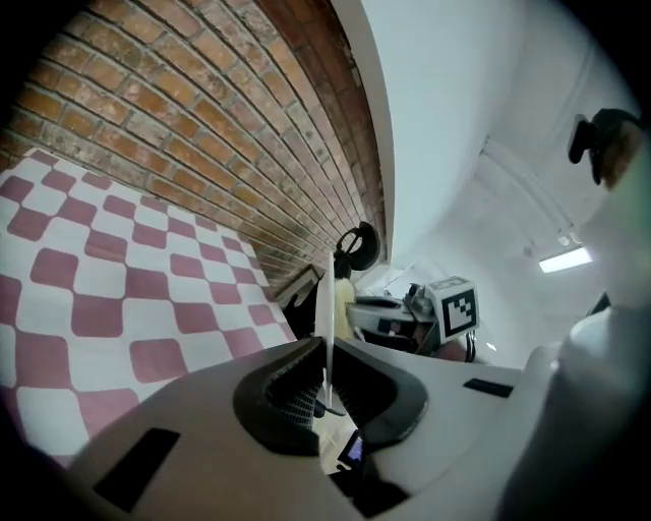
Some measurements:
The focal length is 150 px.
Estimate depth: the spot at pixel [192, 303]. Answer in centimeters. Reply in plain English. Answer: The depth of the spot at pixel [192, 303] is 25.0 centimeters.
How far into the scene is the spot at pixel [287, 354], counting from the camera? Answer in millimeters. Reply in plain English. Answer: The spot at pixel [287, 354] sits 82 millimeters from the camera.
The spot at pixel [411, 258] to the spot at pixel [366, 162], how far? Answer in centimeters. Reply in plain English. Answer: A straight line from the spot at pixel [411, 258] to the spot at pixel [366, 162] would be 247.4 centimeters long.
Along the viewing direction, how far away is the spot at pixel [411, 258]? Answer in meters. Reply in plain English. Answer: The depth of the spot at pixel [411, 258] is 2.634 meters.
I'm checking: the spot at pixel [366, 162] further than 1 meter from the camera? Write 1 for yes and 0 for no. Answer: 0
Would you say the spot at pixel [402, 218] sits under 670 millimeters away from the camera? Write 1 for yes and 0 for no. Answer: 0
